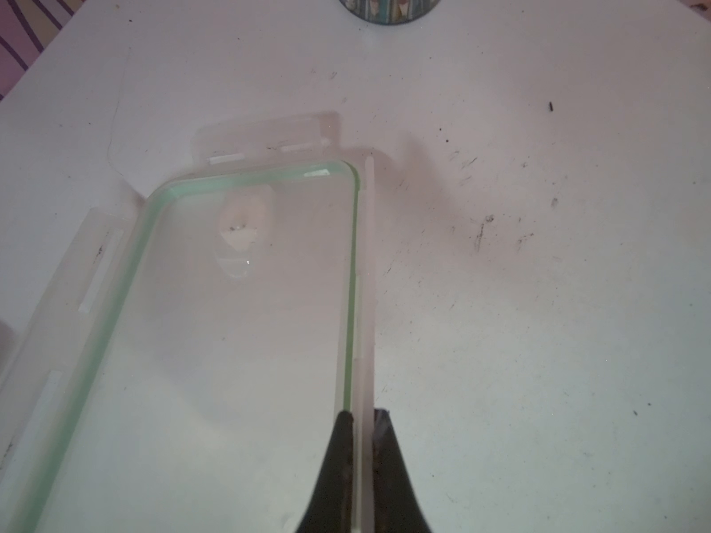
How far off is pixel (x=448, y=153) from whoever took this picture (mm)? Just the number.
193

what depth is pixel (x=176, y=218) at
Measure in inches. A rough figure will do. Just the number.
8

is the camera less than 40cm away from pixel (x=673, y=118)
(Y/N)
Y

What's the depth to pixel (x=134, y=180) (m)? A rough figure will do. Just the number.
0.19

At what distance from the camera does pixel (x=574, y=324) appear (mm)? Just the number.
183

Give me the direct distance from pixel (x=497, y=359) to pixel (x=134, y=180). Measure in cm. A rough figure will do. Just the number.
25

